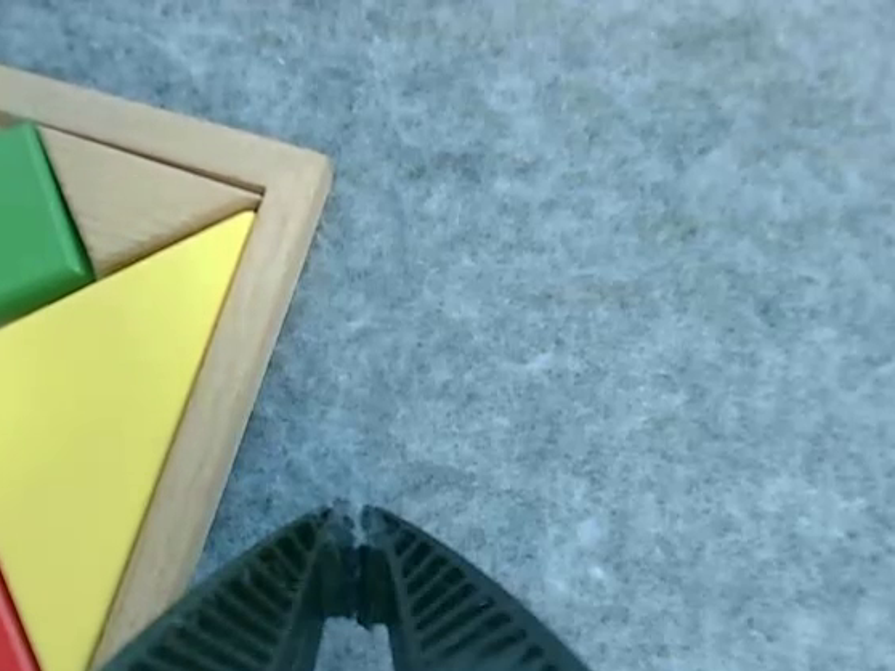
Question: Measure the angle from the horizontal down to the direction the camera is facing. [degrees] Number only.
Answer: 74

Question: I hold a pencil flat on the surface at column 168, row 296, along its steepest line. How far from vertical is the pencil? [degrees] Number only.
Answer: 89

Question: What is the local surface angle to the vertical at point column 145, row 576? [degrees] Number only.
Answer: 88

